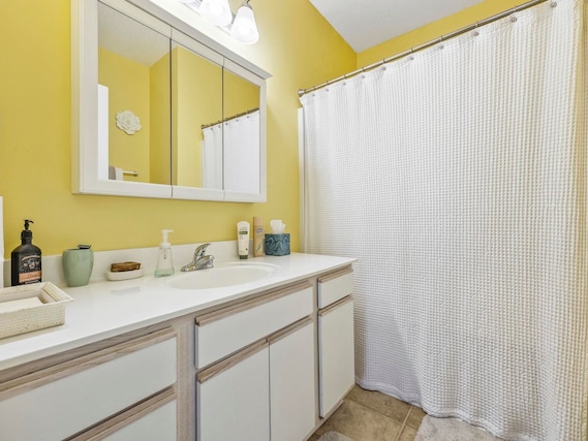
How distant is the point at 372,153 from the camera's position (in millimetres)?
1647

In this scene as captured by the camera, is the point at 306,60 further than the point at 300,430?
Yes

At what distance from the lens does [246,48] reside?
1533 millimetres

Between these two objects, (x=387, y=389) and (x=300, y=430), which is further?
(x=387, y=389)

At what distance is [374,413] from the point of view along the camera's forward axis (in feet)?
4.78

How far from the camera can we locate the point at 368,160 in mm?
1661

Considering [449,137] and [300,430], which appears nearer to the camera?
[300,430]

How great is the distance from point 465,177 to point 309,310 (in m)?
1.00

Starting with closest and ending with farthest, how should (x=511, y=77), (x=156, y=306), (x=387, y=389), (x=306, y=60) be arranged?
1. (x=156, y=306)
2. (x=511, y=77)
3. (x=387, y=389)
4. (x=306, y=60)

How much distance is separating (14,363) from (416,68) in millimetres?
1880

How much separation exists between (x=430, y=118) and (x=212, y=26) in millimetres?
1208

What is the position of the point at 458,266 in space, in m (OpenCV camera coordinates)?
(0.81, 0.23, 1.40)

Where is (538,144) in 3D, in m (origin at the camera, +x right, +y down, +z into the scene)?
(1.04, -0.33, 1.21)

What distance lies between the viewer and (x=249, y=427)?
0.86 meters

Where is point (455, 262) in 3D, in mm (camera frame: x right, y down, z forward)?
(801, 212, 1406)

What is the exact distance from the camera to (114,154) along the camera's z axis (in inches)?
38.6

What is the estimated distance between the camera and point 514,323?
128cm

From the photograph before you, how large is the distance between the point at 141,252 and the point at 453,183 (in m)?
1.48

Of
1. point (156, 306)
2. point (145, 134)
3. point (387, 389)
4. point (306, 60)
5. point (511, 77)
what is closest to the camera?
point (156, 306)

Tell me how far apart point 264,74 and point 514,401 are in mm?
2031

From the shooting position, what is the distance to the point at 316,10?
207 cm

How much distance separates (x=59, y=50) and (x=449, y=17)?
2.46m

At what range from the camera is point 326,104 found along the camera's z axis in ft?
6.01
